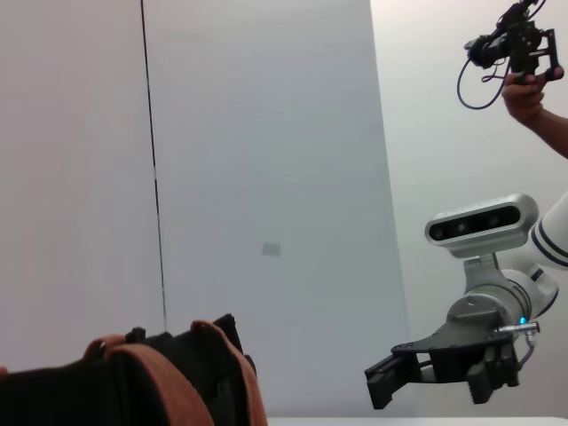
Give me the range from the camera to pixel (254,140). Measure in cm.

99.0 cm.

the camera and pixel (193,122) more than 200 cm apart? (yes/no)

no

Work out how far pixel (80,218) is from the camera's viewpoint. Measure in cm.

About 84.0 cm from the camera.

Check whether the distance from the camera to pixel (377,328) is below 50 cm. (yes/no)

no

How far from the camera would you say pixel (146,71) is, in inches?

Around 42.6 in.

